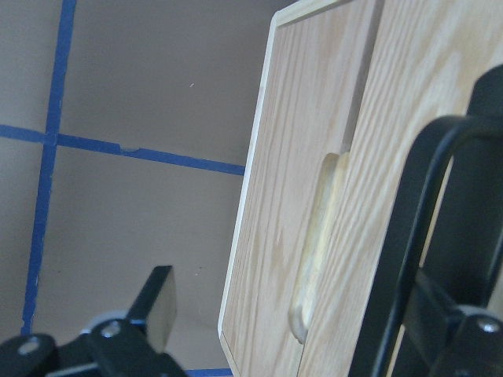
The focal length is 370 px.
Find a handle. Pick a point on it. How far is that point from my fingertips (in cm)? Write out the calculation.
Where the fingertips would meet: pixel (284, 276), depth ≈ 15.9 cm
Handle: pixel (331, 181), depth ≈ 22.4 cm
Forward = object depth - fingertip depth = 22.4 - 15.9 = 6.5 cm
Right of the fingertips ≈ 3.3 cm
Down from the fingertips ≈ -4.2 cm
Total distance = sqrt(forward^2 + right^2 + down^2) = sqrt(6.5^2 + 3.3^2 + (-4.2)^2) = 8.4 cm
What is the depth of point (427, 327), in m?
0.117
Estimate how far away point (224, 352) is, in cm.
37.7
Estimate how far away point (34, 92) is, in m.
0.293
